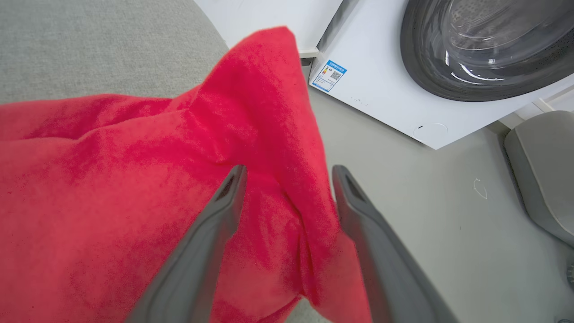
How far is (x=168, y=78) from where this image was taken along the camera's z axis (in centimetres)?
16.7

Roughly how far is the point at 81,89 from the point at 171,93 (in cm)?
5.3

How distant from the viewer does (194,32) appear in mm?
204

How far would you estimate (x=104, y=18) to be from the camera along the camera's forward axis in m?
0.170

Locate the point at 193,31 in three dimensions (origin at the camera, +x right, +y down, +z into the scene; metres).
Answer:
(-0.087, -0.122, 0.205)

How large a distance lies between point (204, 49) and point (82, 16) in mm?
94

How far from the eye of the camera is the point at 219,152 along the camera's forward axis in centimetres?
13.0

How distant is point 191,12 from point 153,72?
0.096 m

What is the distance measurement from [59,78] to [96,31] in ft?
0.178

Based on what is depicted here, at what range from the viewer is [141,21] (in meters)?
0.184

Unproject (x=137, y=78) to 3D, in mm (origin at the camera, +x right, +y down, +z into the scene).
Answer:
(-108, -59, 156)

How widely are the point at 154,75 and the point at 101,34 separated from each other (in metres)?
0.054

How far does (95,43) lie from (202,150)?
0.124 meters

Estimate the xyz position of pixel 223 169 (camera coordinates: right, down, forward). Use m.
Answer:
(-0.038, 0.006, 0.131)

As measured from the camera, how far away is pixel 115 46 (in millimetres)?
161

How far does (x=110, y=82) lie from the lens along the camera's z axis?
146 mm

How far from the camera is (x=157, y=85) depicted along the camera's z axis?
0.525 ft

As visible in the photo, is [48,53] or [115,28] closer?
[48,53]

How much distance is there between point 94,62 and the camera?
148mm
